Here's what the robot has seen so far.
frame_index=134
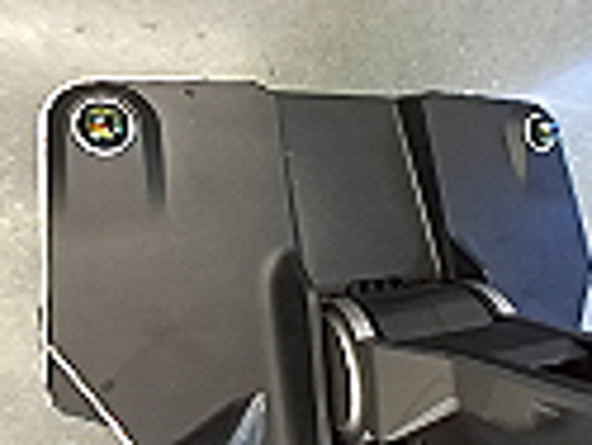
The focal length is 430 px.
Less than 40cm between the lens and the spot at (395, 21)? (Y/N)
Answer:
N
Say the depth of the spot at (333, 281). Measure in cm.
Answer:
47.4cm
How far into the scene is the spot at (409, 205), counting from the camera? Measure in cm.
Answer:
53.5cm
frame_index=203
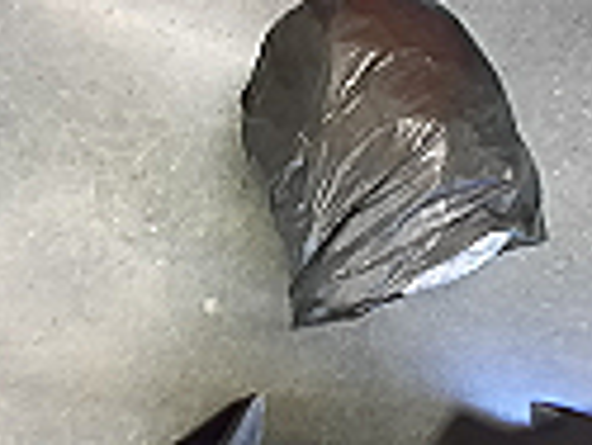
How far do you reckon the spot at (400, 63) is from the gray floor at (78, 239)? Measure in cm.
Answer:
38.8cm
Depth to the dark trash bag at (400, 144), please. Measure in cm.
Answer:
33.4cm
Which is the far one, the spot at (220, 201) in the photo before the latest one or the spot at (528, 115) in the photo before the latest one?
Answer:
the spot at (528, 115) in the photo before the latest one
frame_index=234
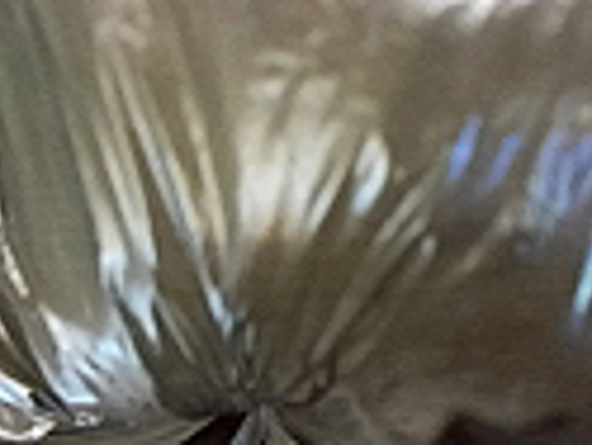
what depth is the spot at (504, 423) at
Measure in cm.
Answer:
15.2cm
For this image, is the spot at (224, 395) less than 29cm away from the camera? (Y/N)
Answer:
Y
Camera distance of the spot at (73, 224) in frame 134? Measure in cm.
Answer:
39.7cm
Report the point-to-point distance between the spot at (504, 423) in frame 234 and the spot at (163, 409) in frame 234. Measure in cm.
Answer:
12.0cm
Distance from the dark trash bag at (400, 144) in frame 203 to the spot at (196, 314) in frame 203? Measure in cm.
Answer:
33.0cm
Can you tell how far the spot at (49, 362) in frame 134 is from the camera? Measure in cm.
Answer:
38.1cm
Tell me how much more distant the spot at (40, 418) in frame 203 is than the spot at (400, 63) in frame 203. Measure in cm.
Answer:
15.7cm
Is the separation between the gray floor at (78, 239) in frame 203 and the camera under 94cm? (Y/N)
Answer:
Y
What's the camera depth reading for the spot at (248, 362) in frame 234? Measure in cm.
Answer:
13.4cm
